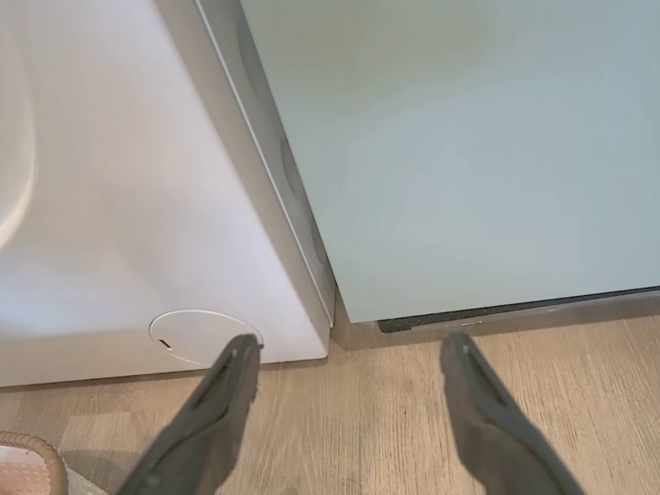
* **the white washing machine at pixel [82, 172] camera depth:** 11.4 inches
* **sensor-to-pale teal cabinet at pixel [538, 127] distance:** 10.4 inches
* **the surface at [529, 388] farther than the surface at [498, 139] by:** 6.3 inches
